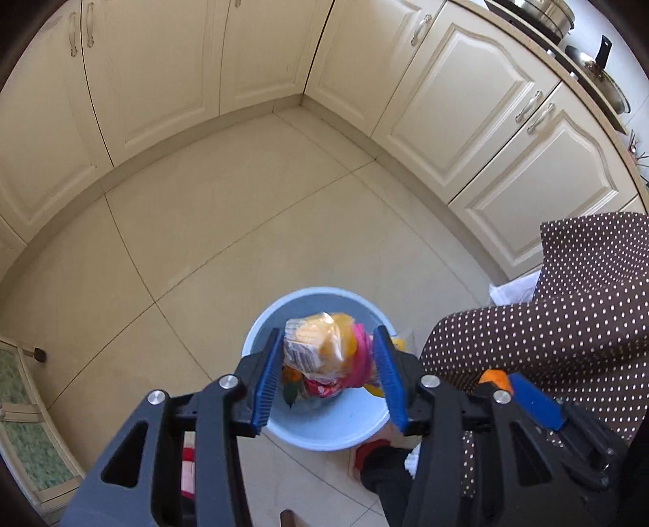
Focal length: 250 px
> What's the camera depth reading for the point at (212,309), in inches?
22.2
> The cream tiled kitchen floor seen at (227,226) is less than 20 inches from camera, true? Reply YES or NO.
NO
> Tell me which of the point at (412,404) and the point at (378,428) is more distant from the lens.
point at (378,428)
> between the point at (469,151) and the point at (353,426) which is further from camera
point at (469,151)
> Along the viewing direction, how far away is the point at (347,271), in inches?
28.1
